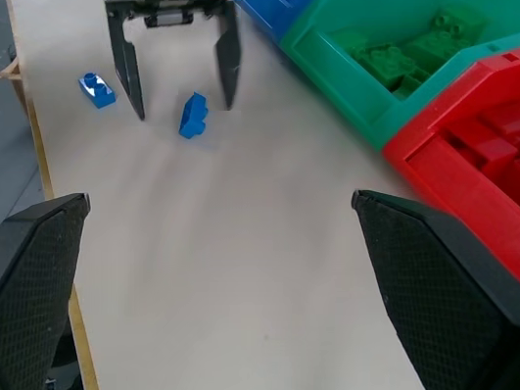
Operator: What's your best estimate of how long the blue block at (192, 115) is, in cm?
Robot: 3.2 cm or so.
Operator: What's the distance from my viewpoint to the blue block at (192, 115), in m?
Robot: Its depth is about 0.264 m.
